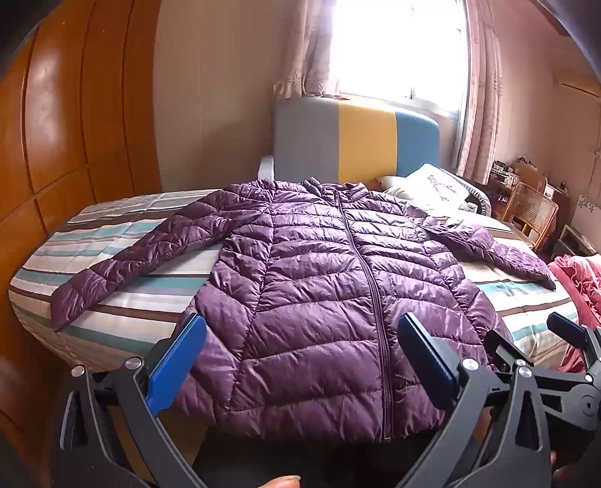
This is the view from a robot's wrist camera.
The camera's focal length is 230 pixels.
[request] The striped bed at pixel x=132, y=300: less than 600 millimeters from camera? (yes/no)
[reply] yes
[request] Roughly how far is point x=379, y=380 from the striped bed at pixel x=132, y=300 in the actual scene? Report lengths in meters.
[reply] My estimate is 0.342 meters.
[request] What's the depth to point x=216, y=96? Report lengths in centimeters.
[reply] Approximately 124.7 centimeters.
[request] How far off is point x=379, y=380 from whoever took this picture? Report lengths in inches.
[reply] Its depth is about 7.4 inches.
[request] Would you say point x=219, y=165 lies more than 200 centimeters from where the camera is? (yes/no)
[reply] no
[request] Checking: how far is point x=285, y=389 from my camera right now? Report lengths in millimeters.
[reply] Estimated at 186 millimeters.
